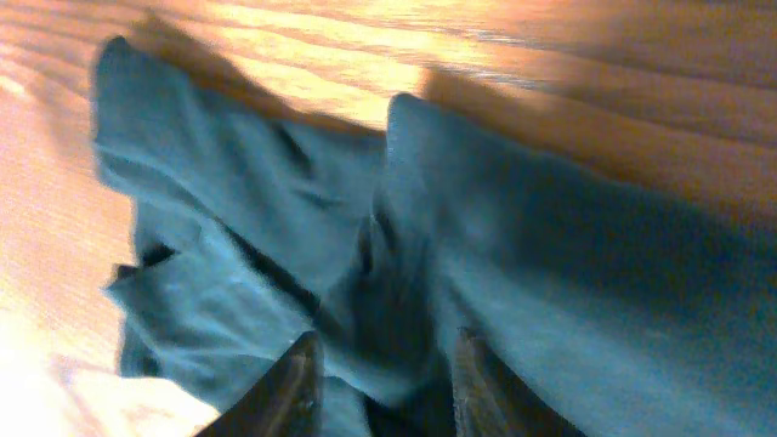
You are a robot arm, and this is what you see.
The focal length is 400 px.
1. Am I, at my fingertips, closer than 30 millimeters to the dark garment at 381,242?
No
